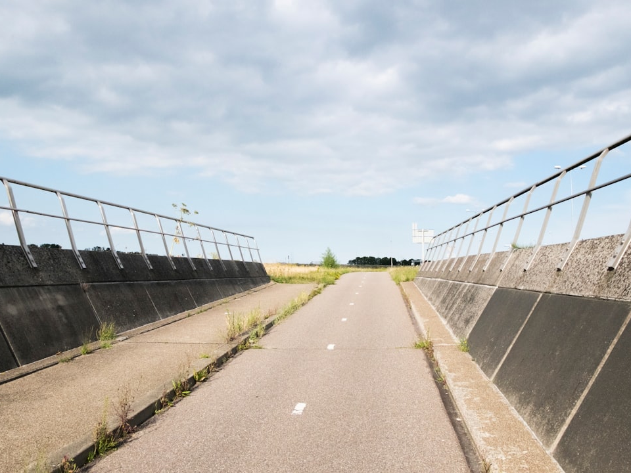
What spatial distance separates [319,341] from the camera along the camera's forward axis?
12406mm

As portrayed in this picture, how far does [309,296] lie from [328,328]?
9910 millimetres

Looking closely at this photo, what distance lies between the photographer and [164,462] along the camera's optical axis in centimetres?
504

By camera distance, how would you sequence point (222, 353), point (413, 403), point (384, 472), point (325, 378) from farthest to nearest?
point (222, 353) → point (325, 378) → point (413, 403) → point (384, 472)

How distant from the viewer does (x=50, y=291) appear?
418 inches

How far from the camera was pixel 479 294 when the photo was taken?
37.6 ft

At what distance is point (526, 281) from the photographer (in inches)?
326

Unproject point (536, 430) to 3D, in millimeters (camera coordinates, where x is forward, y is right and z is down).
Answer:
(5435, 2113, 1856)

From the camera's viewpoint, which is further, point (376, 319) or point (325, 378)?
point (376, 319)

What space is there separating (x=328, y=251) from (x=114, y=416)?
72.3 m

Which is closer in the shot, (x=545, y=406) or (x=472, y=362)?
(x=545, y=406)

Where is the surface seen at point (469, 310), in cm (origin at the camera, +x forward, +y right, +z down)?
(1162, 315, 151)

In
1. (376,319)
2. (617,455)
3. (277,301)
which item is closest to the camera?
(617,455)

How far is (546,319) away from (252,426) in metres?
3.50

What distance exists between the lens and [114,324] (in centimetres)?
1249

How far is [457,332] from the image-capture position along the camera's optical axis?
1180cm

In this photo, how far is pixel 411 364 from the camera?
32.0ft

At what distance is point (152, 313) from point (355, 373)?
776 centimetres

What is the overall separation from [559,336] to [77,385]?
244 inches

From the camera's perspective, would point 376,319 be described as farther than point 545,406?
Yes

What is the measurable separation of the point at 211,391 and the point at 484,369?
392 cm

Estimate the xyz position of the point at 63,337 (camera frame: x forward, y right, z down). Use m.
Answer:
(10.29, -4.56, 1.83)

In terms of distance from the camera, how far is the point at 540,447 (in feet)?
16.8
